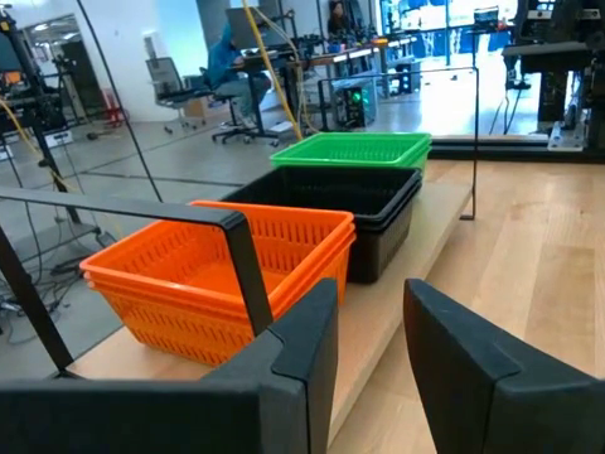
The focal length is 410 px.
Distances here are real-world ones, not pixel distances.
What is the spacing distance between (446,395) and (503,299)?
0.316 m

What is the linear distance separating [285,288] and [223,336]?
0.176ft

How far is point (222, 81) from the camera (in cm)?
501.3

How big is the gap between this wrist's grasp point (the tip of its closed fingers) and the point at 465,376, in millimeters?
44

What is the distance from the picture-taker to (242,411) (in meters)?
0.036

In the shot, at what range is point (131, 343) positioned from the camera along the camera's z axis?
0.309 metres

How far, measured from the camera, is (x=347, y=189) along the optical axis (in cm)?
40.9

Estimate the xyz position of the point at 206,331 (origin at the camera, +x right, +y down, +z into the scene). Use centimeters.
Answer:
(-5.7, 6.2, 24.8)

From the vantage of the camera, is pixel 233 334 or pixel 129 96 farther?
pixel 129 96

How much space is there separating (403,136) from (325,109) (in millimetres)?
4271

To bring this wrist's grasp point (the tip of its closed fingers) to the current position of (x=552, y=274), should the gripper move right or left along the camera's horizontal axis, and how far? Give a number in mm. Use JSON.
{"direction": "right", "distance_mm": 220}

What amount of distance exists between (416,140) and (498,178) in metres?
0.226

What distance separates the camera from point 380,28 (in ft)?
13.447

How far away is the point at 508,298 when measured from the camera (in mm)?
349

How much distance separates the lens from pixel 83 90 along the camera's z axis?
5.086m

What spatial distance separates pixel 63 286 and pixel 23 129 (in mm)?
940

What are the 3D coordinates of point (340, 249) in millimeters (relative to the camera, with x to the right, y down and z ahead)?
(26, 14, 267)

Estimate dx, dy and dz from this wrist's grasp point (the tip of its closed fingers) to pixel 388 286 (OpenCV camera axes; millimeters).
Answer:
(51, 28, 215)

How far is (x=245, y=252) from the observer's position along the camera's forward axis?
0.485 ft

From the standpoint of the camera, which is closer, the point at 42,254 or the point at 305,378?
the point at 305,378

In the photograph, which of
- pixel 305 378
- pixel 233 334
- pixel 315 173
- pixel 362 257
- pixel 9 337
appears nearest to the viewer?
pixel 305 378

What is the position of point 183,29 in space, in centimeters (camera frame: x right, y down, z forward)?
(-146.8, -245.3, 519.9)

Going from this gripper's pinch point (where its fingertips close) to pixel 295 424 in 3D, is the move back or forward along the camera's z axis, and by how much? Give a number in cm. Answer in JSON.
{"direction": "back", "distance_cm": 5.4}

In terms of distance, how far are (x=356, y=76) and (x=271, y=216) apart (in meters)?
4.399

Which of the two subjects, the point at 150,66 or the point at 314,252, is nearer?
the point at 314,252

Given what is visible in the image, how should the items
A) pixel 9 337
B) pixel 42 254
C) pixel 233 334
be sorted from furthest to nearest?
pixel 42 254
pixel 9 337
pixel 233 334

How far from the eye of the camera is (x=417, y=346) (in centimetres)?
9.0
